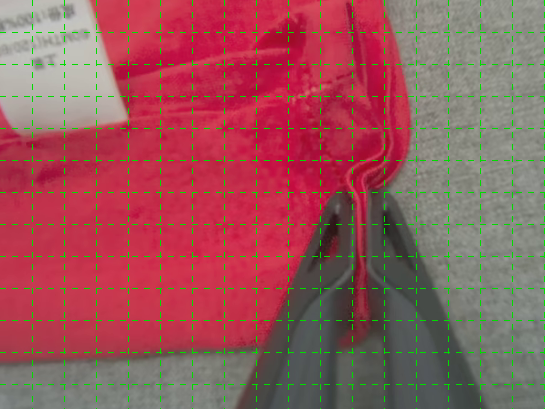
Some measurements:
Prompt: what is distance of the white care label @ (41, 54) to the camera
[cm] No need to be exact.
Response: 10 centimeters

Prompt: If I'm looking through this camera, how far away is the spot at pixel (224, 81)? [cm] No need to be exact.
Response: 11 centimeters

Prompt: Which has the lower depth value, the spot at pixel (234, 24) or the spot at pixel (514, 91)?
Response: the spot at pixel (514, 91)

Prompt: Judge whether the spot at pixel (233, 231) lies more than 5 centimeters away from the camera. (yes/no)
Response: yes

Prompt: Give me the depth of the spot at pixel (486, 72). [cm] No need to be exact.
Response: 9 centimeters

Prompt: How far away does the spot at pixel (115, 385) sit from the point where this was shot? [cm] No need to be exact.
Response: 10 centimeters

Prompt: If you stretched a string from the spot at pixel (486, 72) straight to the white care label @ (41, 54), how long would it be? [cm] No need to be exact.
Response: 10 centimeters

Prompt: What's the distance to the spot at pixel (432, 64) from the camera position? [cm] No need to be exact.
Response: 10 centimeters

